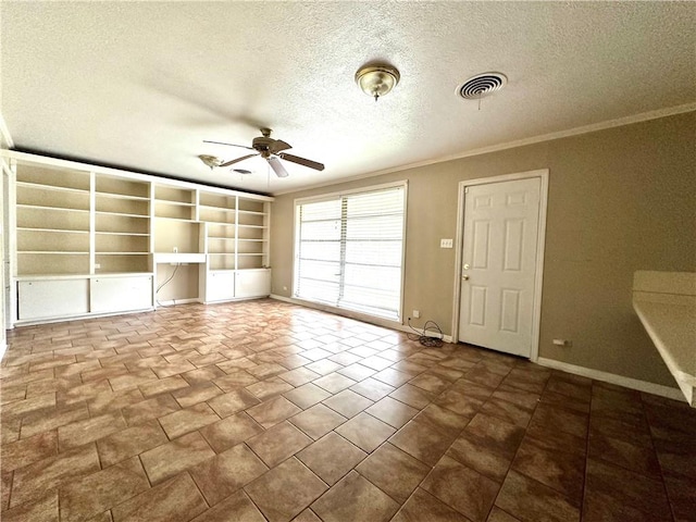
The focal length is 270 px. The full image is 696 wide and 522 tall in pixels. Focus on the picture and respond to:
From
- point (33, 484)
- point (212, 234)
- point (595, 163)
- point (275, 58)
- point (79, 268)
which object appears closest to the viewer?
point (33, 484)

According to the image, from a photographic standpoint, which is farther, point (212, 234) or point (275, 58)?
point (212, 234)

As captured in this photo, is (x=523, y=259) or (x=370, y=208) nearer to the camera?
(x=523, y=259)

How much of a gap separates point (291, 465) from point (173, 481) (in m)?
0.62

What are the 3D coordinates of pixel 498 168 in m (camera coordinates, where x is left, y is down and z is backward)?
(-1.90, -1.17, -3.45)

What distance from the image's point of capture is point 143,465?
1565 mm

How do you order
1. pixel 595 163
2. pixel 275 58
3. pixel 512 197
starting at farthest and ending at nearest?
pixel 512 197 > pixel 595 163 > pixel 275 58

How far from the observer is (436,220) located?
4027 millimetres

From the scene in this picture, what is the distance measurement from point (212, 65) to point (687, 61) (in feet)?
10.9

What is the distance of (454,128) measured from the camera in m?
2.98

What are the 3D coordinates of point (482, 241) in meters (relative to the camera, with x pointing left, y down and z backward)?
(-1.77, -0.25, -3.60)

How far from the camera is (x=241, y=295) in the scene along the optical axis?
648cm

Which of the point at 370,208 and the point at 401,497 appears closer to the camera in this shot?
the point at 401,497

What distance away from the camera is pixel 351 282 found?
5270 mm

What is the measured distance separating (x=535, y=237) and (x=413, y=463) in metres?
2.80

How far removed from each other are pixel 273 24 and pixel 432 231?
10.2 ft

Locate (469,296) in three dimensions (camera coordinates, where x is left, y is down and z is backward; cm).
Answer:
(-165, 48, -373)

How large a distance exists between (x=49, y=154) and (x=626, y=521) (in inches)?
282

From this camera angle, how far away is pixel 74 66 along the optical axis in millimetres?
2074

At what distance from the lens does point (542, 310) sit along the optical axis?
3158 millimetres

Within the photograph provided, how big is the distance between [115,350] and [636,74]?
18.2ft

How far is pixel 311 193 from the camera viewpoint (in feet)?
19.5

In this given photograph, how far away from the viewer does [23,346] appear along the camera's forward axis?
3.24 metres
